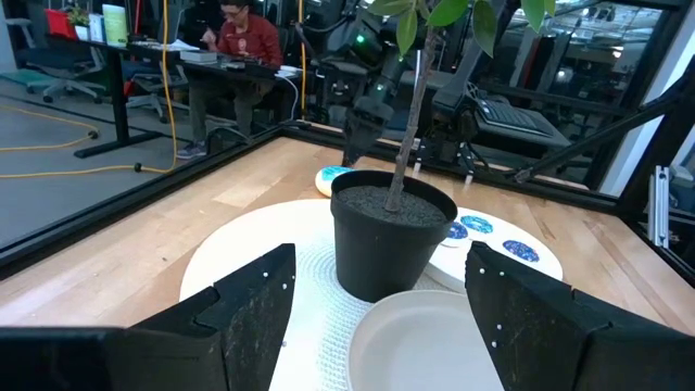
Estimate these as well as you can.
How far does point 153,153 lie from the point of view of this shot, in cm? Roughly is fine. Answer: 261 centimetres.
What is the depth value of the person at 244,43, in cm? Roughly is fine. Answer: 210 centimetres.
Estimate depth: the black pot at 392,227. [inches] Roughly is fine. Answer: 11 inches.
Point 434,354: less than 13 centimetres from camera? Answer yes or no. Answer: No.
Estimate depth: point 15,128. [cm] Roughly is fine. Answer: 261 centimetres.
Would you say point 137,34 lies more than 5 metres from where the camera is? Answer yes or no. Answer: No.
